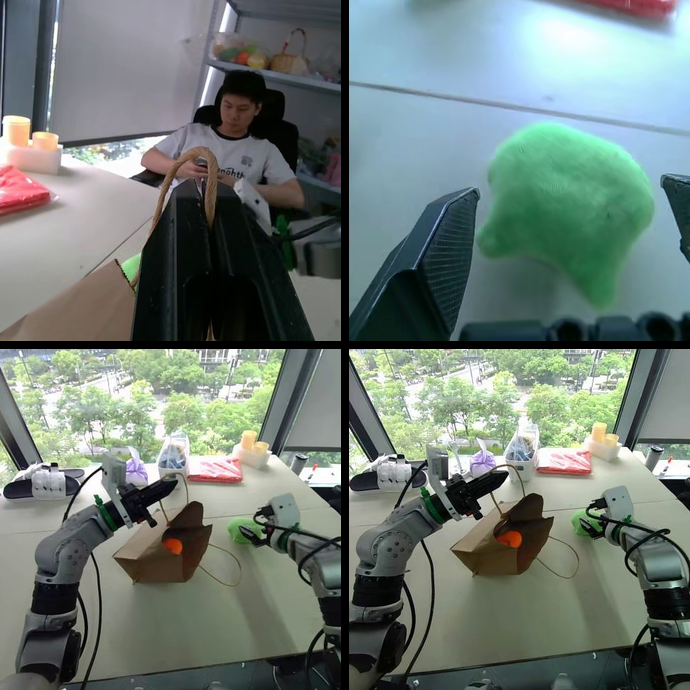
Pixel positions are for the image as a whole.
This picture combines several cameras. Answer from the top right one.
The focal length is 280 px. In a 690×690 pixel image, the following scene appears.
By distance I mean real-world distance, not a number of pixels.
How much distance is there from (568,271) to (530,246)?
1.8cm

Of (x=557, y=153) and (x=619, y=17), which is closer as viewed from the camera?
(x=557, y=153)

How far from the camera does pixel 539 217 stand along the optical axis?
10.7cm

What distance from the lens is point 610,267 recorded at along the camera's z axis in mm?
104

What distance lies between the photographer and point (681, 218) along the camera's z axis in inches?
3.44

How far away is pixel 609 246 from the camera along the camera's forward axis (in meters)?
0.10

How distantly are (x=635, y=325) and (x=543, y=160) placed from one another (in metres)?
0.07

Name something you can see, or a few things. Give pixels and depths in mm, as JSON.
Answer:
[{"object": "green plush toy", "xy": [569, 195], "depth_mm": 110}]

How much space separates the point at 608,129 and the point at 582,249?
10.8 centimetres

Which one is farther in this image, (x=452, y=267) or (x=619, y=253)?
(x=619, y=253)

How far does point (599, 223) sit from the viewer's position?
0.10m

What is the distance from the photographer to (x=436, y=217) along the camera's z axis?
0.247ft

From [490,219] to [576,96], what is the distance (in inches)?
4.99

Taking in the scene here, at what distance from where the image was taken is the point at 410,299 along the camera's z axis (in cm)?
6.2

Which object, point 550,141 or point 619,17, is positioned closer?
point 550,141

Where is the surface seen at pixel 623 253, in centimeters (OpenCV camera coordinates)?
(4.1, 3.3, 10.8)

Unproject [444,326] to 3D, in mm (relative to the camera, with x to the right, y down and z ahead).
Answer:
(-18, 38, 69)

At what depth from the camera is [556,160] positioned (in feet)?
0.40
